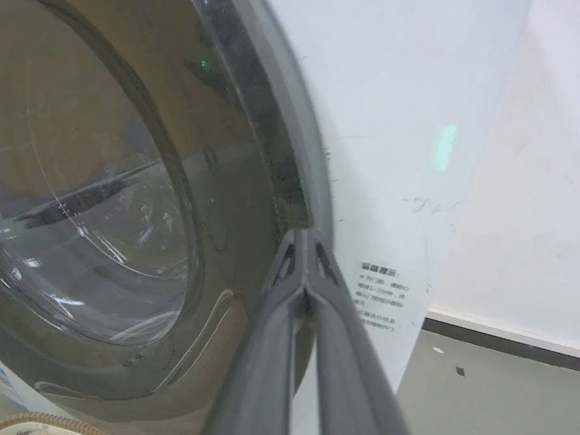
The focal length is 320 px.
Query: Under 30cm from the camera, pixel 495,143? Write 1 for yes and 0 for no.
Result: 0
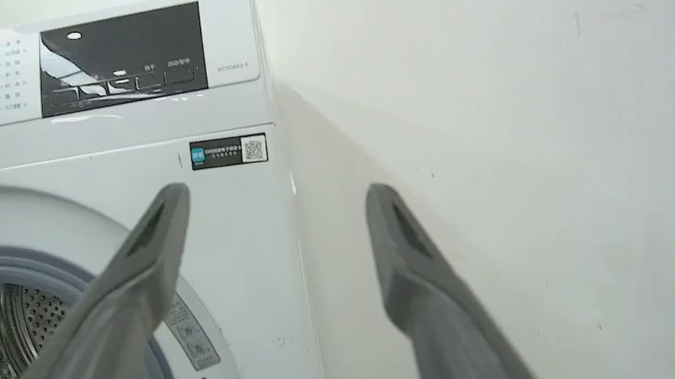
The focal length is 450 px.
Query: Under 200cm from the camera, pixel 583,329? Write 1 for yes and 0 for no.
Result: 1
